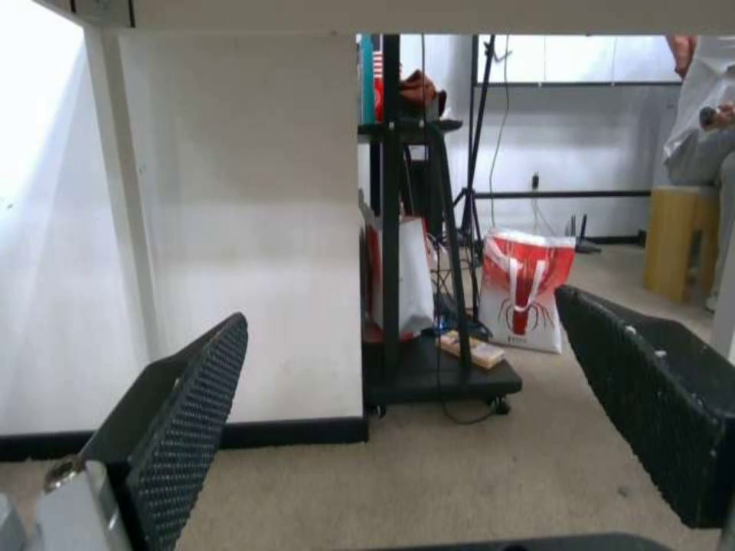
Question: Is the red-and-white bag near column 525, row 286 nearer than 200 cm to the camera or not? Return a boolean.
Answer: True

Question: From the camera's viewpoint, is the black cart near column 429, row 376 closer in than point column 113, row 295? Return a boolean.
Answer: False

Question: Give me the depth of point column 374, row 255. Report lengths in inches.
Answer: 42.7 in.

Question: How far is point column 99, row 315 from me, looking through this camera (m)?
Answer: 0.793 m.

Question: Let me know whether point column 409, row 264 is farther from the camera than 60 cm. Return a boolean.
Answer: True

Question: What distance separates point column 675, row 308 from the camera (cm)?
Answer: 172.0 cm.

